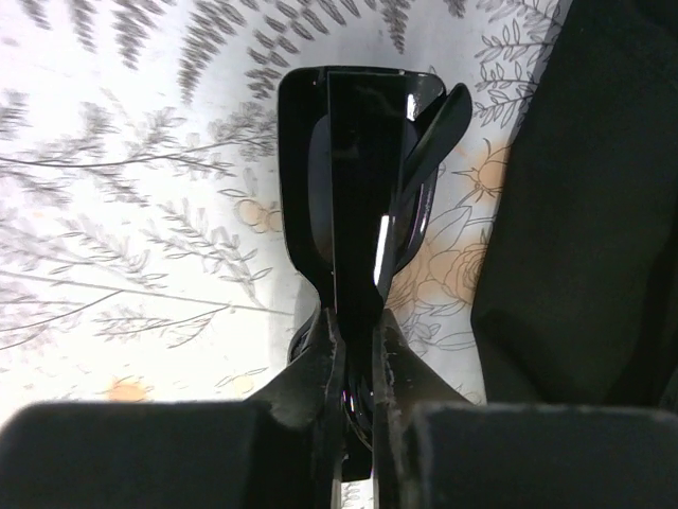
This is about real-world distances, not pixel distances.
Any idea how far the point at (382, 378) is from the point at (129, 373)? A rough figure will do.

0.14 meters

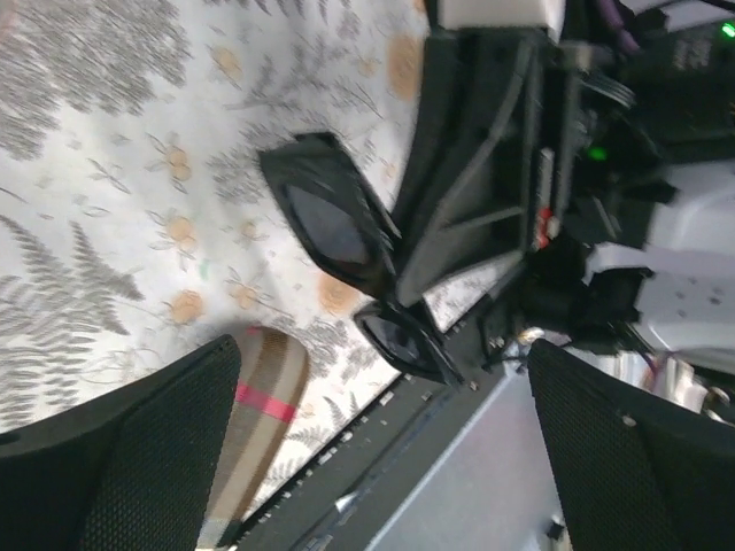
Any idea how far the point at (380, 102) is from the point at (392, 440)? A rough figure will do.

0.28 meters

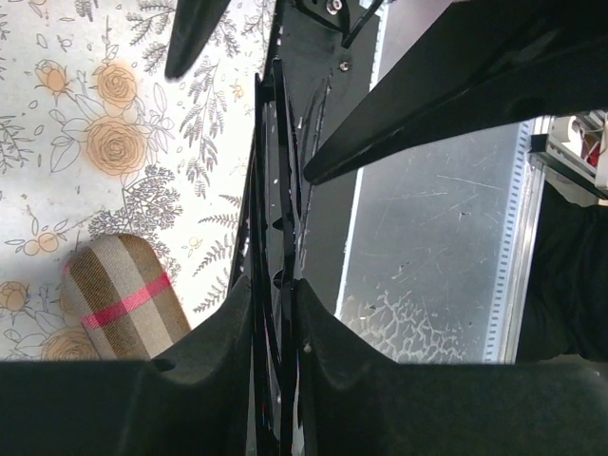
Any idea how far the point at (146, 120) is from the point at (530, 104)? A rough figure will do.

0.26 meters

